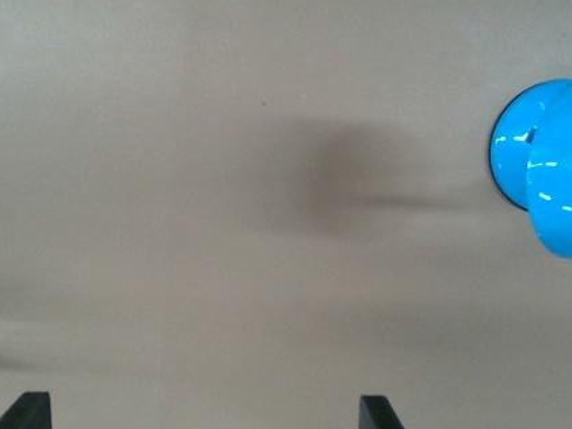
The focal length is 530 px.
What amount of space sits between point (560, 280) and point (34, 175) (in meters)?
0.586

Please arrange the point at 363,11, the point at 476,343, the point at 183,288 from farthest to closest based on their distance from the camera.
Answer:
the point at 476,343
the point at 183,288
the point at 363,11

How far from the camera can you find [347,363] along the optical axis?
23.72 inches

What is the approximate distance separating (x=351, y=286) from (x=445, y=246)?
0.361ft

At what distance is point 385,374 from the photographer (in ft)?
1.997

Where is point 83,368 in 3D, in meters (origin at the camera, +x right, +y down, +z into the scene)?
(-0.232, 0.177, 0.581)

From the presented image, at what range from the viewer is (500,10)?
1.784 ft

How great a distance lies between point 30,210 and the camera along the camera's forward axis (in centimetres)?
54.3

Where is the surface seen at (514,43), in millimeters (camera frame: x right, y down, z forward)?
(231, -174, 551)

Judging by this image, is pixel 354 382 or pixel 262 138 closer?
pixel 262 138

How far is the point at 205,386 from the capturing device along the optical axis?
1.955 ft

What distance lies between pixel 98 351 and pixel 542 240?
0.464 meters

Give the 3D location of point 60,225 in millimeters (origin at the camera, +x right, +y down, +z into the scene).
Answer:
(-244, 12, 548)

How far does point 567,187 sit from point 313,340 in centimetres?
34.0

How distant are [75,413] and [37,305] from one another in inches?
5.42

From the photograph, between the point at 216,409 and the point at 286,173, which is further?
the point at 216,409

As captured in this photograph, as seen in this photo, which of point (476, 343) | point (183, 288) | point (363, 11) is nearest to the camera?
point (363, 11)

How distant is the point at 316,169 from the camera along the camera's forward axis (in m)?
0.559

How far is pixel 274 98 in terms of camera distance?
0.542m

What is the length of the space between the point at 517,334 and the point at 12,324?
0.569 m

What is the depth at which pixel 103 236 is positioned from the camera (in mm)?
554

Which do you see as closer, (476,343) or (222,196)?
(222,196)

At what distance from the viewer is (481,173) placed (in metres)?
0.574
